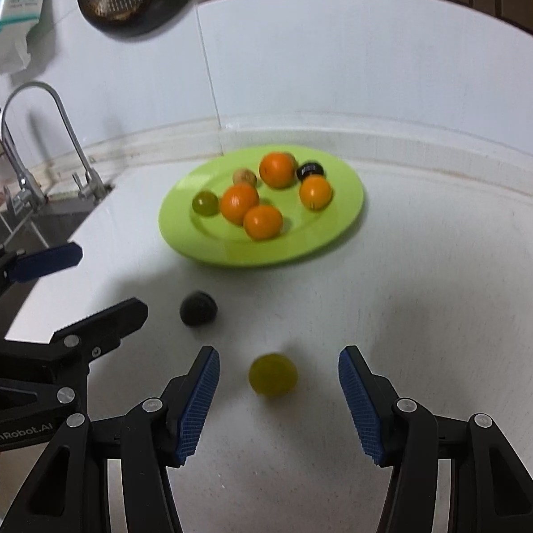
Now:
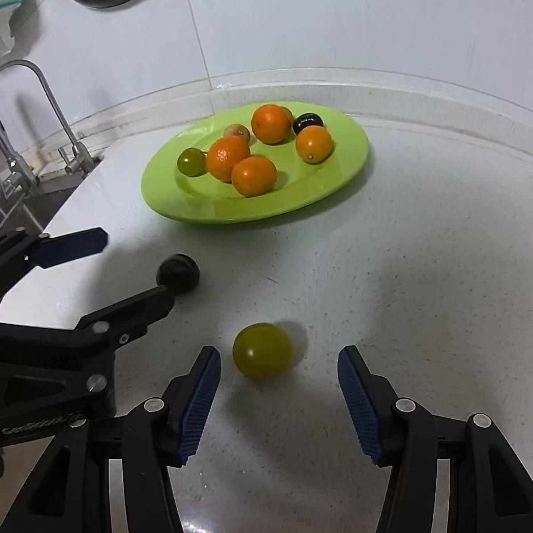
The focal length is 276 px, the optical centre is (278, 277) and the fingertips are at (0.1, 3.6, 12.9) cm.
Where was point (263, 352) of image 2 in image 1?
[273, 376]
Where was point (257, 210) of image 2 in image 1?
[265, 255]
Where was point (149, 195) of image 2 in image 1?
[166, 231]
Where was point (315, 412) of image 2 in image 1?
[318, 424]
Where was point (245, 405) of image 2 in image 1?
[257, 419]
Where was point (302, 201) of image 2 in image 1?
[304, 248]
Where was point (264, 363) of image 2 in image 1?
[274, 384]
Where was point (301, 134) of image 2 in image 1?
[304, 183]
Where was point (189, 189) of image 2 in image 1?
[203, 229]
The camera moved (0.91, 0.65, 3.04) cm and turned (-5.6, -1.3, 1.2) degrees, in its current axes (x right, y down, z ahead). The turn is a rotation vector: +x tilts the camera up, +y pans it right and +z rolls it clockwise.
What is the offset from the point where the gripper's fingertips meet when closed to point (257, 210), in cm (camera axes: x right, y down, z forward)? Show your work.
In image 1: (265, 255)
Lens distortion: small
With the camera's turn undone = (265, 255) rotated by (5.6, 1.3, -1.2) degrees = (270, 228)
Disparity in y = 228 - 210 = 18 px
Pixels from centre = 228 - 277 = -49 px
Depth = (focal length * move down - pixels from centre * move ahead) / disparity = (276 * 0.65 - (-49) * 3.04) / 18 = (179.4 - (-148.96)) / 18 = 328.36 / 18 = 18.2 cm
Right of the camera = (x - centre x) * depth / focal length = (257 - 278) * 18.2 / 276 = -1.4 cm
Down from the camera = (y - centre y) * depth / focal length = (210 - 277) * 18.2 / 276 = -4.4 cm
Offset = (right, down, depth) - fingertips = (-1.4, -4.4, 18.2) - (0.1, 3.6, 12.9) = (-1.5, -8.0, 5.3) cm
Is that point where the fingertips would close? no
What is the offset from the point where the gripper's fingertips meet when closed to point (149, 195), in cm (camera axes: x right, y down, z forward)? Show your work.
In image 1: (166, 231)
Lens distortion: too large to triangulate
Depth ≈ 21.4 cm
Right of the camera ≈ -11.3 cm
Down from the camera ≈ -7.2 cm
Offset = (right, down, depth) - fingertips = (-11.3, -7.2, 21.4) - (0.1, 3.6, 12.9) = (-11.4, -10.8, 8.5) cm
Is that point where the fingertips would close? no
